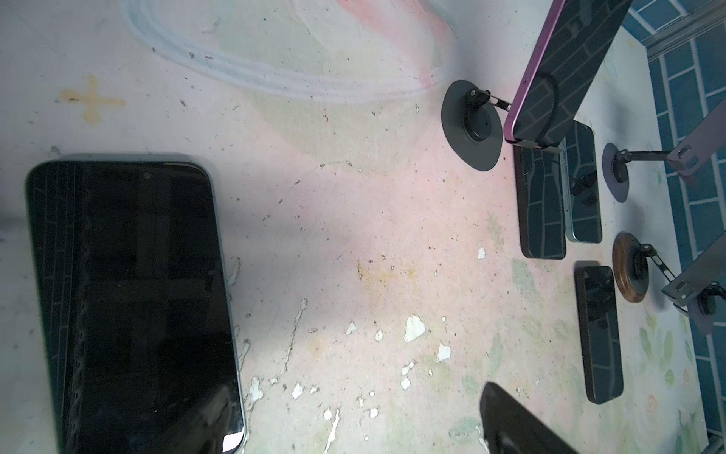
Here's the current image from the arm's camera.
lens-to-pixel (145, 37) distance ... 14.2 centimetres
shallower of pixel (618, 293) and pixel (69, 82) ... pixel (69, 82)
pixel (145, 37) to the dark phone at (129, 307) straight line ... 13.7 centimetres
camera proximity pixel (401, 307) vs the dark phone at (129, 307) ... the dark phone at (129, 307)
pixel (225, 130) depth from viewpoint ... 15.5 centimetres
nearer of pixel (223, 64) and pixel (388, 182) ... pixel (223, 64)
